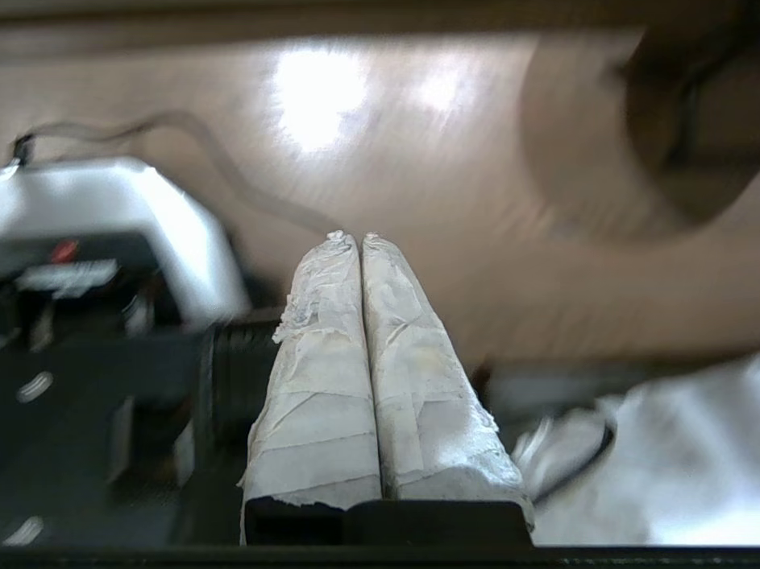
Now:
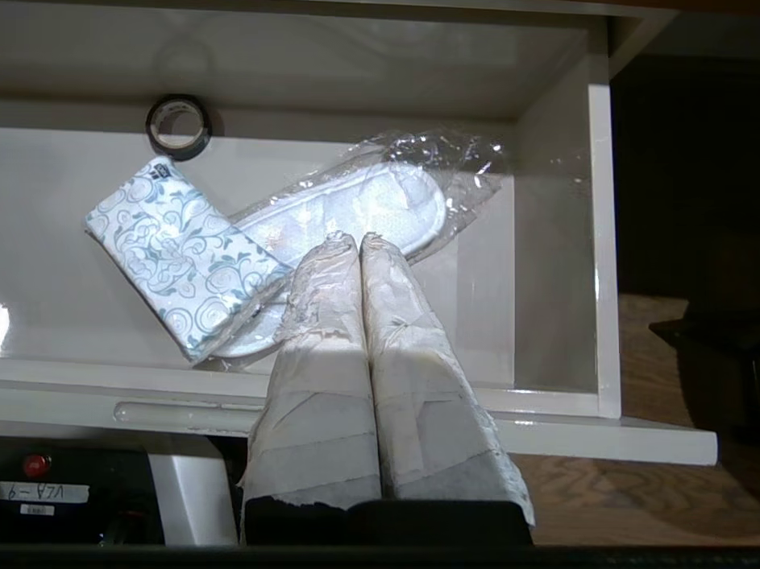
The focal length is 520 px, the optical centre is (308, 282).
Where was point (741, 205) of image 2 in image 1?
out of view
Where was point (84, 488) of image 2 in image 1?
[111, 263]
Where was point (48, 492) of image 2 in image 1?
[82, 270]
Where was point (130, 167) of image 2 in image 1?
out of view
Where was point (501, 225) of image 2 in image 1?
out of view
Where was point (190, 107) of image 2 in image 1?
out of view
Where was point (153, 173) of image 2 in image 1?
out of view
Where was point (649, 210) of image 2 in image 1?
out of view
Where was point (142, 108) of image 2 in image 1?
out of view
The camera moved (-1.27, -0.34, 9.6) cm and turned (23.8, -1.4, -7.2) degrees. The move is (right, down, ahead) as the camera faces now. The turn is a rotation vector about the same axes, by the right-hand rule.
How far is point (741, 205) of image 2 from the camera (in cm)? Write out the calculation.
Same point in image 1: out of view, so can't triangulate
Estimated depth: about 92.5 cm
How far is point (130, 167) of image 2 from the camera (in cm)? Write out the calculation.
Same point in image 1: out of view, so can't triangulate
Estimated depth: about 52.6 cm
